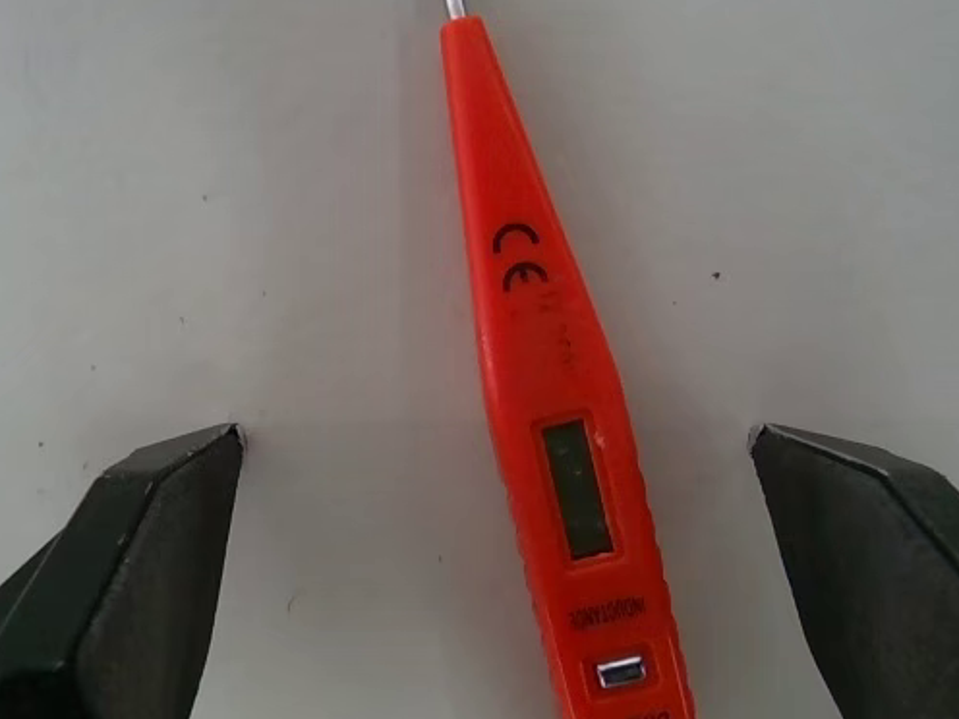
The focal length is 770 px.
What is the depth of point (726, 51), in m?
0.094
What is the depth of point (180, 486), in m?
0.080
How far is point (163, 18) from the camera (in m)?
0.093
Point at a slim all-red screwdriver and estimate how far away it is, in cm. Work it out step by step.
Location: (565, 457)
Edges: (486, 399), (616, 367)
Apparent span = sqrt((616 - 486)^2 + (399 - 367)^2) = 134 px
Real span ≈ 1.5 cm
Depth = focal length * real span / apparent span = 770 * 1.5 / 134 = 8.6 cm
